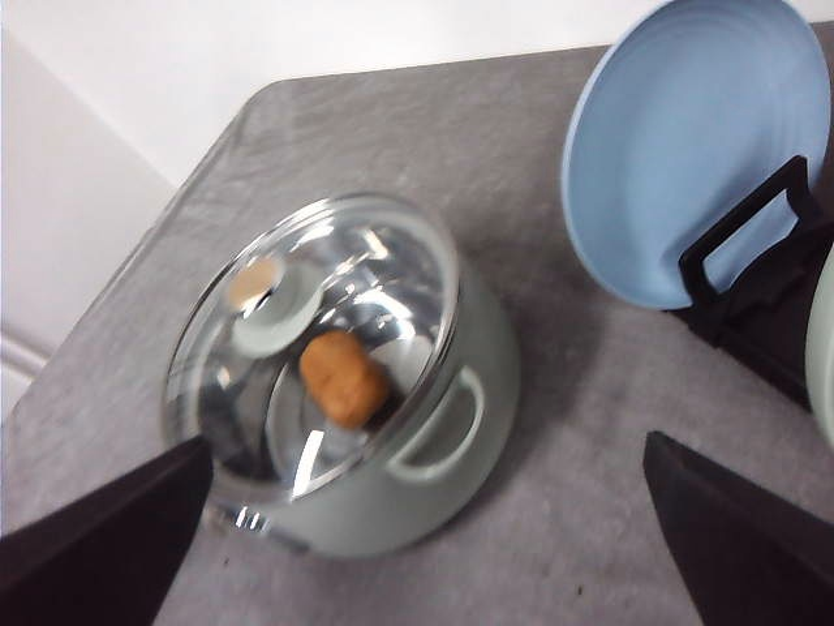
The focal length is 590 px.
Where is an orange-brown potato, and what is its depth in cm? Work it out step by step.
Position in the image: (345, 384)
Opposite edges: (314, 401), (368, 357)
Size in the image = √((368 - 314)² + (401 - 357)²) = 70 px
True size ≈ 5.1 cm
Distance = focal length × true size / size in the image = 590 × 5.1 / 70 = 43.0 cm
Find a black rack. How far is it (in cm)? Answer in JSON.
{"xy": [757, 320], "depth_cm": 40.2}
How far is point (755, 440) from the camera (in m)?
0.372
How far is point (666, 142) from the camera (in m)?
0.391
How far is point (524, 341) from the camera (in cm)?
48.8
